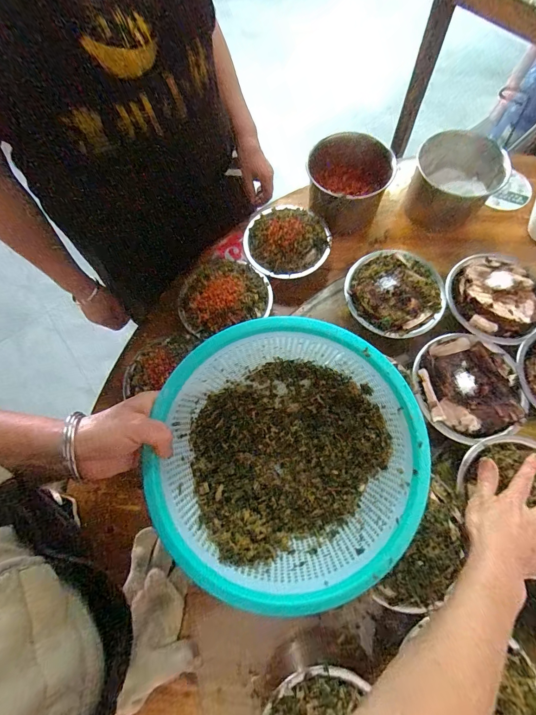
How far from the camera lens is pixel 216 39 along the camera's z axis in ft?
1.555

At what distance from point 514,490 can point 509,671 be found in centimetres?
17.8

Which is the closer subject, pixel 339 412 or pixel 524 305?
pixel 339 412

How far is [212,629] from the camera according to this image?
0.461 m

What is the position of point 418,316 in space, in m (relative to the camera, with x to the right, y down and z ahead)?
(0.234, -0.064, 0.498)

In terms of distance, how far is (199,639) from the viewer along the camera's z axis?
0.456m

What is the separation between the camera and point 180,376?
1.128 feet

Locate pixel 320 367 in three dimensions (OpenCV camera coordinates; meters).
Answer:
(0.066, 0.012, 0.413)

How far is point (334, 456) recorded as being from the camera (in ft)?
1.326

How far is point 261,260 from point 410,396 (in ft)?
1.146

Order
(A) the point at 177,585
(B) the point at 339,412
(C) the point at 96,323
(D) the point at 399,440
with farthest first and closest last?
(C) the point at 96,323 → (A) the point at 177,585 → (B) the point at 339,412 → (D) the point at 399,440

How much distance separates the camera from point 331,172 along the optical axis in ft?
2.002

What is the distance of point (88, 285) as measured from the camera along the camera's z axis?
0.647 m

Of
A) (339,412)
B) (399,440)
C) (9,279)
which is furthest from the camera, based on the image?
(9,279)

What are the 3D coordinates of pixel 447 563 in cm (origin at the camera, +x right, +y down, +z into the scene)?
(19.9, 22.7, 37.1)

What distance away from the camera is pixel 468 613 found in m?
0.290

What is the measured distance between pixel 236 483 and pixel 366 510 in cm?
15.2

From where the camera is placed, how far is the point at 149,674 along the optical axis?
0.436m

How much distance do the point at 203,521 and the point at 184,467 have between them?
0.060m

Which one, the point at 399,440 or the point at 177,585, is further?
the point at 177,585

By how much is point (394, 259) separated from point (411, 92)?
4.516 ft

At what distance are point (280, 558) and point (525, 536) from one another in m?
0.263
